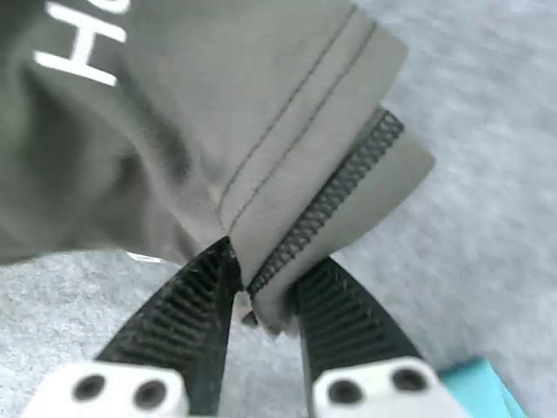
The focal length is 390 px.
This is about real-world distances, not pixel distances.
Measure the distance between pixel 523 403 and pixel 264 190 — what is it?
0.861ft

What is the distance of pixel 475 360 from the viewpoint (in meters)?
0.25

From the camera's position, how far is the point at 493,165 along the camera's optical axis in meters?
0.20

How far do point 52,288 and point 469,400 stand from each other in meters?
0.26

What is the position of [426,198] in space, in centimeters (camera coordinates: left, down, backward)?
(-7.9, -0.2, -20.5)

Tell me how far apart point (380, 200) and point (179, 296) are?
0.217ft

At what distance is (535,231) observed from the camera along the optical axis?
211 mm

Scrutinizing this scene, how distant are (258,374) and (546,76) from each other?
0.23m

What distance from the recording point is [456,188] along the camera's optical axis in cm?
20.2

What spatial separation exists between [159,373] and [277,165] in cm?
6.4

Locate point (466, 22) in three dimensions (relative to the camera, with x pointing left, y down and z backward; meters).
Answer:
(-0.084, -0.079, -0.172)

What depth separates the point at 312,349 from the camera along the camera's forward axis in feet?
0.29

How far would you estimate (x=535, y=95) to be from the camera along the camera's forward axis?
183mm

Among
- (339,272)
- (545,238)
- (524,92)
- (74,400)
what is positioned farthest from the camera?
(545,238)

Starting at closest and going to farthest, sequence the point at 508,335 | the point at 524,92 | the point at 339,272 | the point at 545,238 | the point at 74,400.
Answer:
the point at 74,400
the point at 339,272
the point at 524,92
the point at 545,238
the point at 508,335

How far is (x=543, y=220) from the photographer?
0.21 m

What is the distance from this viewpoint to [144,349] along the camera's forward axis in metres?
0.09

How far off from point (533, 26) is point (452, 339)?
175 millimetres

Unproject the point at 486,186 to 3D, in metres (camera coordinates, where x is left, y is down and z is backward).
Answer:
(-0.108, -0.008, -0.201)

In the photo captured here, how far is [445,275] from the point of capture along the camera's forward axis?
0.22m

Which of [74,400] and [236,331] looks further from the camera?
[236,331]

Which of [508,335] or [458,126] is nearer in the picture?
[458,126]

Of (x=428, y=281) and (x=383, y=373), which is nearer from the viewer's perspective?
(x=383, y=373)
